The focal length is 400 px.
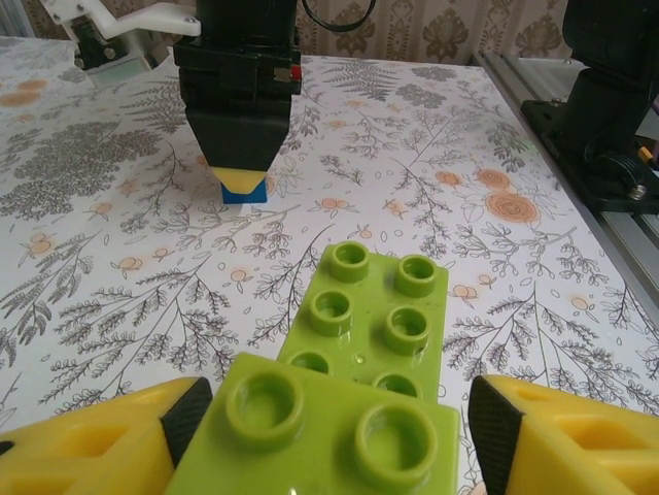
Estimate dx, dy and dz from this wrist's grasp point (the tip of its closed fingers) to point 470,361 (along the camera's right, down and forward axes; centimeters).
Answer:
(6.7, 2.3, 10.8)

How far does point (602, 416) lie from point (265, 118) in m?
0.21

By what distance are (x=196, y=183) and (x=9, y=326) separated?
0.15 metres

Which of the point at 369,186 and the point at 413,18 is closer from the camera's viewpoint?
the point at 369,186

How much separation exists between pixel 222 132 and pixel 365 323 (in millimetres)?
184

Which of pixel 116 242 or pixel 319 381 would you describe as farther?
pixel 116 242

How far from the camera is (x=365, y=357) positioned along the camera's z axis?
0.254 feet

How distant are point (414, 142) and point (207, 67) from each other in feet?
0.73

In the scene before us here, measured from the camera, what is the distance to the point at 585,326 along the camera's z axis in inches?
8.74

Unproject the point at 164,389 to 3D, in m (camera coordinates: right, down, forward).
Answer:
(-0.035, 0.030, 0.083)

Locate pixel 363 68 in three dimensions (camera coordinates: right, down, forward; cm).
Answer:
(4.1, -24.0, 53.4)

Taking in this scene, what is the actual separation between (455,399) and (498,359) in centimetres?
3.6

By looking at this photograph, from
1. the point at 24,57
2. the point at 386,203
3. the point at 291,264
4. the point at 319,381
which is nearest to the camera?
the point at 319,381

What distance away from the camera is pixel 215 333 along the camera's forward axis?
0.21 m

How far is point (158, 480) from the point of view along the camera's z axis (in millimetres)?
65

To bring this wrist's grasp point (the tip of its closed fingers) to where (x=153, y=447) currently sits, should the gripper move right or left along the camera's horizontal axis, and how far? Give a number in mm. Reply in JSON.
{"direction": "left", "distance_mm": 31}

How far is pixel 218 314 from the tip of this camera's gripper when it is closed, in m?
0.14

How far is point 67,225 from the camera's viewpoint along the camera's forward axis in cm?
26.8

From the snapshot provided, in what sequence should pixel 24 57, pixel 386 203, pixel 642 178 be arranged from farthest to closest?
1. pixel 24 57
2. pixel 642 178
3. pixel 386 203

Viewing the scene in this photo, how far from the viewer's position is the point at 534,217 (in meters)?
0.30

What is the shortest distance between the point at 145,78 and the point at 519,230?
17.59 inches

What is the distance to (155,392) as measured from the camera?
0.08 meters

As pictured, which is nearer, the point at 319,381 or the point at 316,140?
the point at 319,381

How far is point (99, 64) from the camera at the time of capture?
22.2cm

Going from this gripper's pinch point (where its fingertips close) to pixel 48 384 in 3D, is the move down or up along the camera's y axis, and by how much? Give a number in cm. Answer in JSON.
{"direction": "down", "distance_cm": 2.8}

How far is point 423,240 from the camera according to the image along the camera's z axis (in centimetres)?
27.2

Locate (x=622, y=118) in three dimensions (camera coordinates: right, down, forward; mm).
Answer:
(240, -108, 330)
